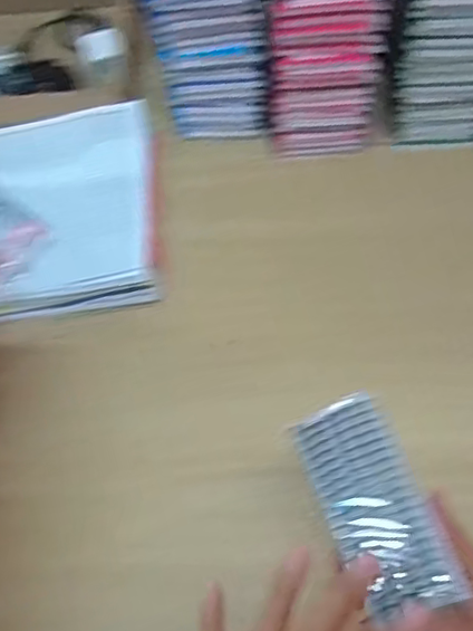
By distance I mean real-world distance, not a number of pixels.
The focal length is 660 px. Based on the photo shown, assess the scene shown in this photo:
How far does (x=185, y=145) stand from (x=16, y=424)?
39.1 cm

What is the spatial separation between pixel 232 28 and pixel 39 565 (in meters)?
0.53

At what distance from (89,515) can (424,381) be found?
34.5cm

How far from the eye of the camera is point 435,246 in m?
0.81

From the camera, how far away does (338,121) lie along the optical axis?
0.70m

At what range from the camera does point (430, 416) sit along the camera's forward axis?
61.8 centimetres

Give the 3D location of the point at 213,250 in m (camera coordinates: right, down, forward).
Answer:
(-0.028, -0.080, 0.850)

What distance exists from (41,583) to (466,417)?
1.371 ft

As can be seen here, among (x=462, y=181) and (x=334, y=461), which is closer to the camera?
(x=334, y=461)

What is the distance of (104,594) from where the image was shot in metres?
0.60

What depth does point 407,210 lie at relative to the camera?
2.678ft

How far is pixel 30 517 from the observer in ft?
2.02

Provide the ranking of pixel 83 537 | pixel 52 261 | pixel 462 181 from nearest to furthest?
1. pixel 83 537
2. pixel 52 261
3. pixel 462 181

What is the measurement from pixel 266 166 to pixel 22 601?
21.84 inches

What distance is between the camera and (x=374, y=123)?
2.403 feet

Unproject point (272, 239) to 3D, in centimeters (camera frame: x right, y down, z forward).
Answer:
(4.7, -9.6, 85.5)

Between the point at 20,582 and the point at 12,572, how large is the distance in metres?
0.01

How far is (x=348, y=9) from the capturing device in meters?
0.59

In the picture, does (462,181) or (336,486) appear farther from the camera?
(462,181)

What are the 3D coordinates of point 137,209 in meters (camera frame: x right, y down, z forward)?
(-0.103, -0.110, 0.709)

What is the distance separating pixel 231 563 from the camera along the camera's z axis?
1.960 feet

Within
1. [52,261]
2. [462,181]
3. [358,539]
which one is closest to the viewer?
[358,539]

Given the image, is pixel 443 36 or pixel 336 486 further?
pixel 443 36
